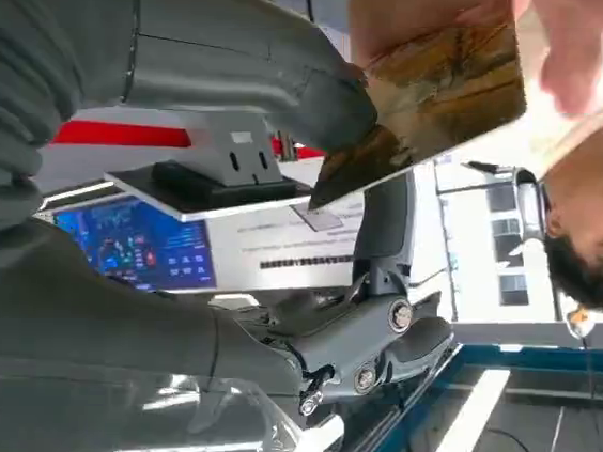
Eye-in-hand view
As the crow flies, the reader shelf @ [211, 184] to the blue screen @ [140, 242] is 6.25 m.
In this image, the depth of the reader shelf @ [211, 184] is roughly 1.12 m.
Straight-line distance, the point at [184, 262] to the point at [202, 253]: 0.33 m.
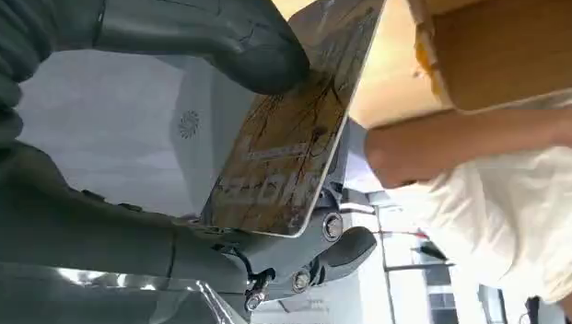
As the crow flies, the point at [506, 35] to the point at [294, 317] is 5.51 m.
In this image, the depth of the point at [303, 307] is roughly 5.26 m.
Straight-line distance, the point at [309, 321] to the point at [517, 46]: 5.41 m.
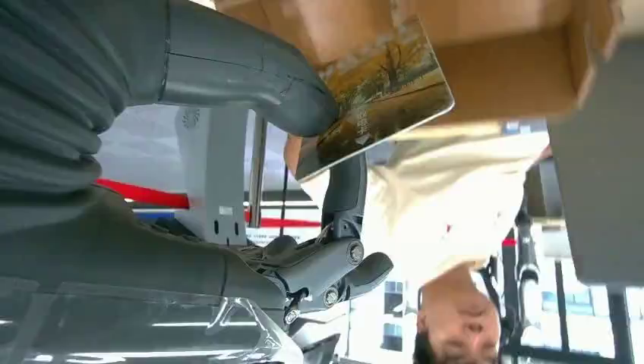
As the crow flies, the point at [601, 244] to the point at [604, 93] is 0.15 m.
In this image, the depth of the point at [374, 230] is roughly 0.76 m.
Straight-line distance, the point at [603, 238] to the point at [512, 86]: 0.16 m.
